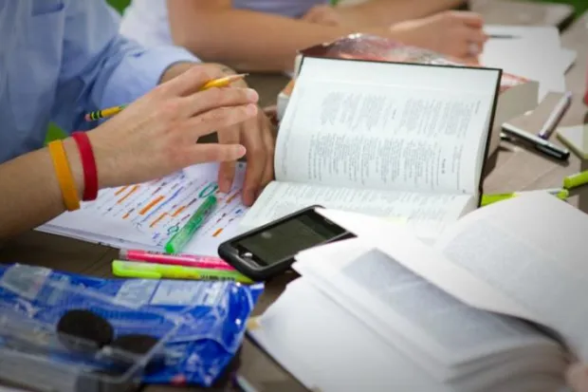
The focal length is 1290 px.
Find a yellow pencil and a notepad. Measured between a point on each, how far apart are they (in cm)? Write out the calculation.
Yellow pencil: at (205, 86), depth ≈ 130.5 cm
Notepad: at (156, 213), depth ≈ 126.0 cm
Offset across the image ≈ 13.4 cm
Depth offset = 130.5 − 126.0 = 4.5 cm
Distance = √(offset across the image² + depth offset²) = √(13.4² + 4.5²) = 14.1 cm
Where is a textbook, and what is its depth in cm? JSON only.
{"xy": [382, 142], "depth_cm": 129.0}
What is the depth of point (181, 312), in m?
1.077
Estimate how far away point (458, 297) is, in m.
1.060
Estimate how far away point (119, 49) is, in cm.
152.0
